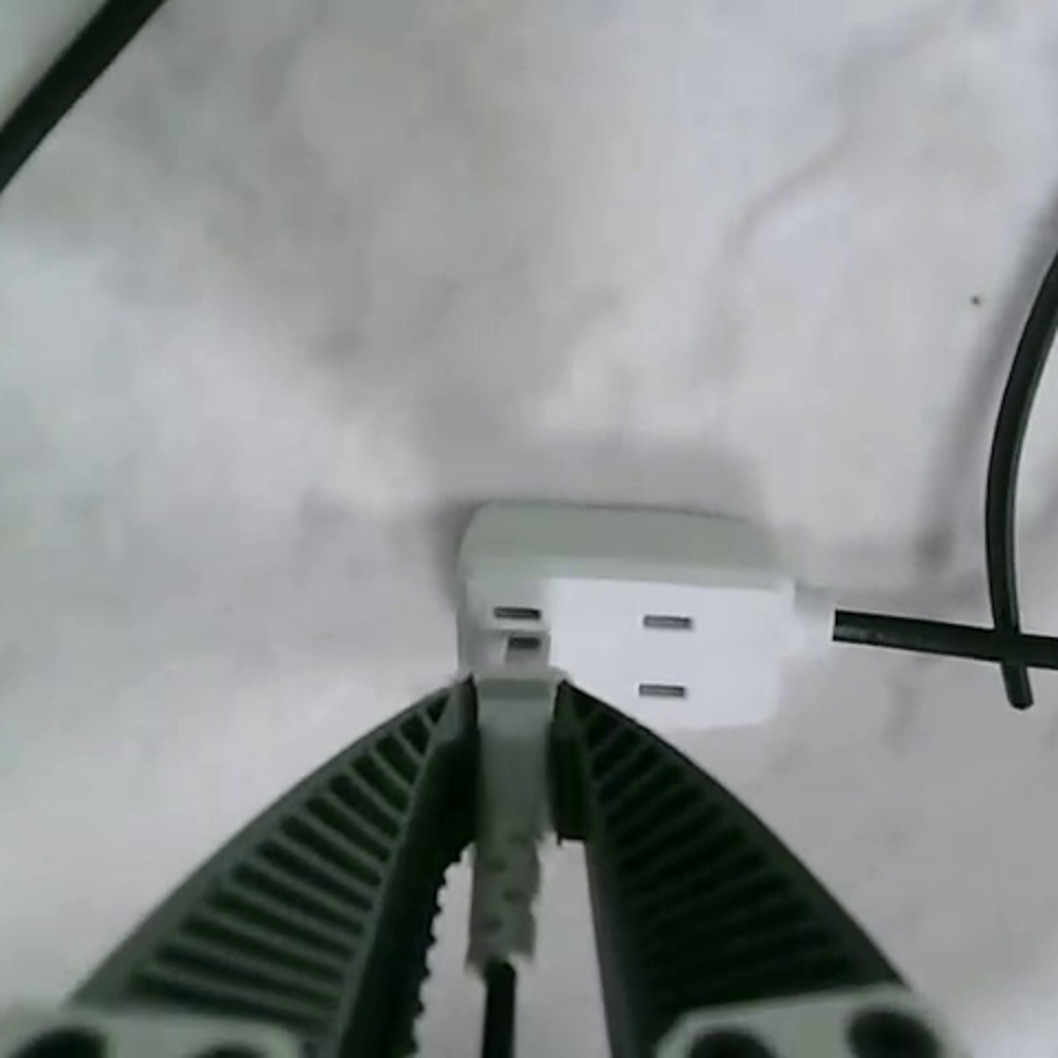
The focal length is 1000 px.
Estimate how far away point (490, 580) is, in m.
0.155
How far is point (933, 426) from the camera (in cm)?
14.2
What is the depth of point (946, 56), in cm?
12.5
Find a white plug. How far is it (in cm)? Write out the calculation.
Pixel: (666, 611)
Opposite edges: (462, 606), (830, 631)
Size in pixels = sqrt((830 - 462)^2 + (631 - 606)^2) = 369 px
Actual size ≈ 5.9 cm
Depth = focal length * actual size / size in pixels = 1000 * 5.9 / 369 = 16.0 cm
